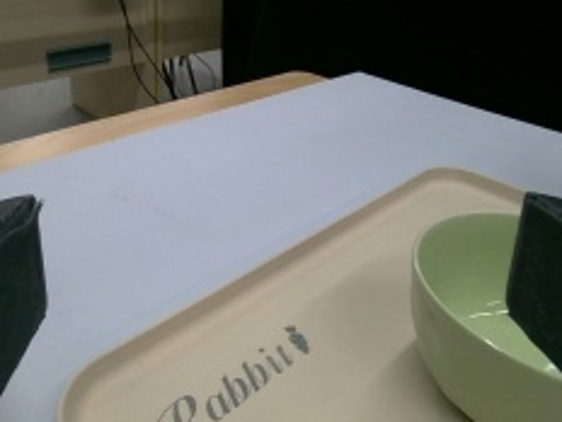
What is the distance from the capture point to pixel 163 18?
1549mm

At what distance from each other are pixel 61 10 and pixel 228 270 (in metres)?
1.266

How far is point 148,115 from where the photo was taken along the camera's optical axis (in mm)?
576

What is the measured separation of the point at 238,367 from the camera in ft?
0.852

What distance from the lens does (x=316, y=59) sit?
51.26 inches

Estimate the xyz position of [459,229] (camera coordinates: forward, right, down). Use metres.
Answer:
(0.283, 0.090, 0.009)

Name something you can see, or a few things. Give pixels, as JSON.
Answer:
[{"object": "bowl", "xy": [490, 343]}]

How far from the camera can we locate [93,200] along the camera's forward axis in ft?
1.240

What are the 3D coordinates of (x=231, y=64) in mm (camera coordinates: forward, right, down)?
(1517, -147, -430)

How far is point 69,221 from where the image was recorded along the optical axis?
35.0 cm

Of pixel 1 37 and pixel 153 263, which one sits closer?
pixel 153 263

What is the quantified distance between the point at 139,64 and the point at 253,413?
1.521 m

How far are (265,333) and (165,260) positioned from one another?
0.281 feet

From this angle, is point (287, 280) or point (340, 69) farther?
point (340, 69)

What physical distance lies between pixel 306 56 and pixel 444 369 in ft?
3.867

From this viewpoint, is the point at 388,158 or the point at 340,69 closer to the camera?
the point at 388,158

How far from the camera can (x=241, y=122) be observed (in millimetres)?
538

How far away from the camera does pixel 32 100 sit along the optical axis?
6.666ft
